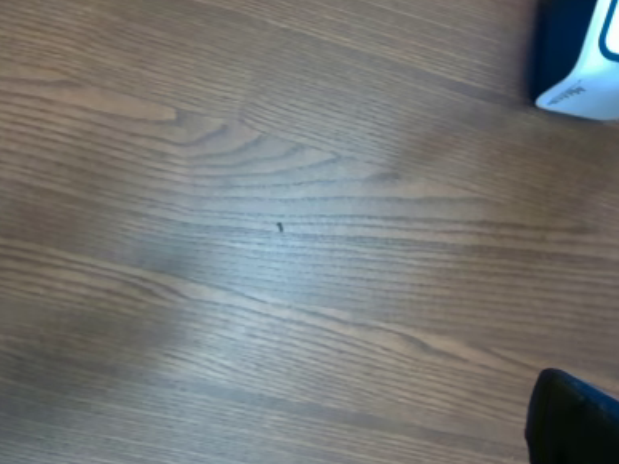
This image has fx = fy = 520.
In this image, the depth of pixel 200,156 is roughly 15.1in.
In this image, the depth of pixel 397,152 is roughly 17.0in.
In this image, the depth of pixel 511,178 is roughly 18.1in.
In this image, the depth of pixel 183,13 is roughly 15.2in.
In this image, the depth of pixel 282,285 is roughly 15.6in.
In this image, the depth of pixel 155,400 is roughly 14.4in.
